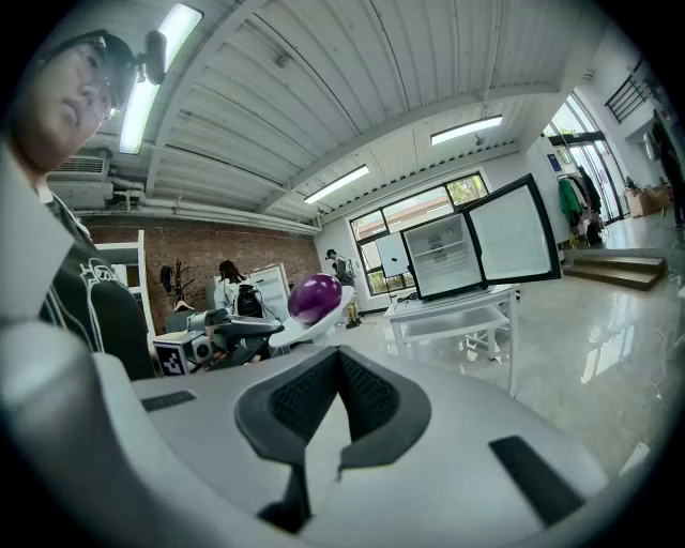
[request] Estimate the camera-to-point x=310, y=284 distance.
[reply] 0.15m
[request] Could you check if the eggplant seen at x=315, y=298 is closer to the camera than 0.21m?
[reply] yes
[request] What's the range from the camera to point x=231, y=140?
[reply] 1.39m
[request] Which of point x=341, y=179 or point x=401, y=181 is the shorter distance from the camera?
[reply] point x=341, y=179
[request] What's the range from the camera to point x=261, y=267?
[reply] 2.97m
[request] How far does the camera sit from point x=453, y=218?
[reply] 0.86m
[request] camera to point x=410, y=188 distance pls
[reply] 3.49m
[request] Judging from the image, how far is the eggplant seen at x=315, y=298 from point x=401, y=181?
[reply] 4.20m
